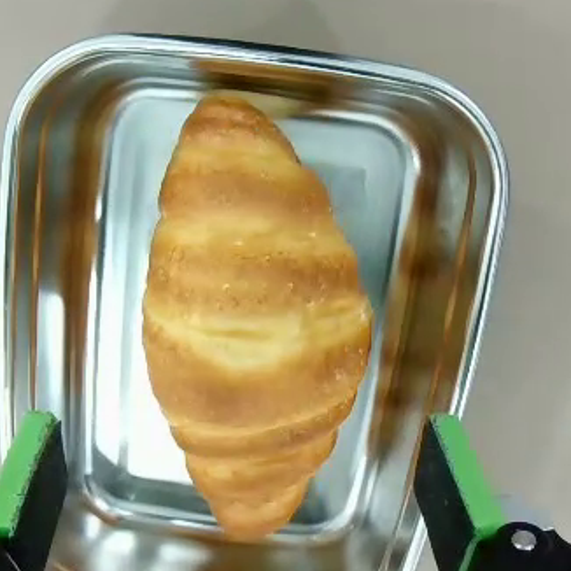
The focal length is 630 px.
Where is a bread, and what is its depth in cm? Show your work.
Pixel: (258, 317)
Opposite edges: (144, 316), (370, 316)
Apparent span = 370 - 144 = 226 px
Actual span ~ 6.5 cm
Distance = focal length * actual span / apparent span = 630 * 6.5 / 226 = 18.1 cm
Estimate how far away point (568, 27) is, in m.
0.188
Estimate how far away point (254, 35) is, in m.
0.195
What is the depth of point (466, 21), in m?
0.191
